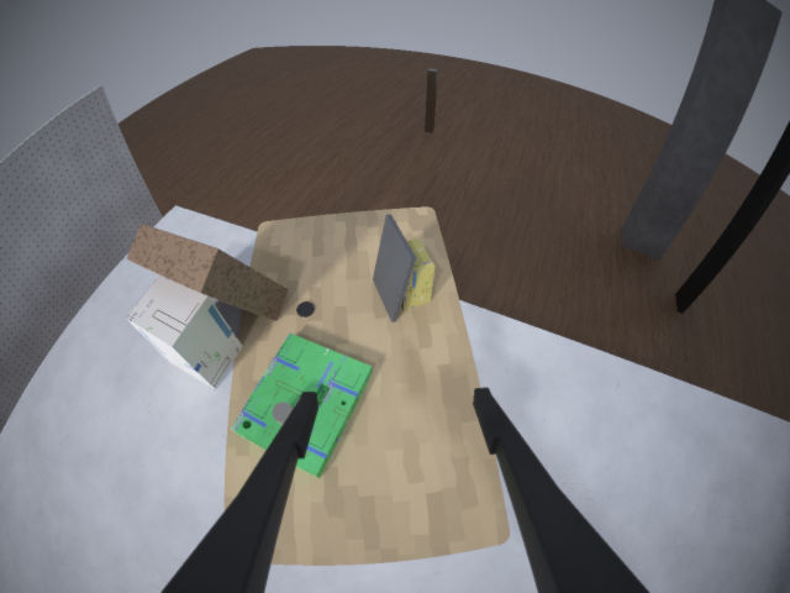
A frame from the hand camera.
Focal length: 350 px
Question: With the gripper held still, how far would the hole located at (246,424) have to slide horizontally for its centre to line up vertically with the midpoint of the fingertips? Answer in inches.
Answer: 5.6 inches

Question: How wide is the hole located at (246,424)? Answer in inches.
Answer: 0.4 inches

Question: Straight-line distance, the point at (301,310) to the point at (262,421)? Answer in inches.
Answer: 5.3 inches

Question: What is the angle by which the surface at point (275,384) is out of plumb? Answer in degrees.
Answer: 90°

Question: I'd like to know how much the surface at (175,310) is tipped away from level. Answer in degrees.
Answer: 0°

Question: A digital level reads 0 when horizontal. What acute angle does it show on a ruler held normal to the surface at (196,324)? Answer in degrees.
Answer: 1°

